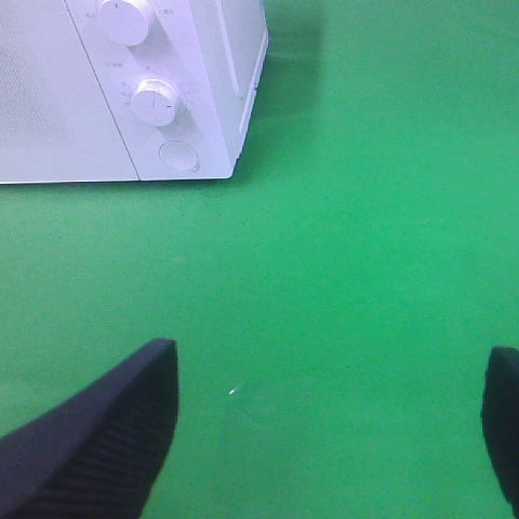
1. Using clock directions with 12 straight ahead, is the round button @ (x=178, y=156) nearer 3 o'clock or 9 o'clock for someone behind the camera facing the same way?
9 o'clock
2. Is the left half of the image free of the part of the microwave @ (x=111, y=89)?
No
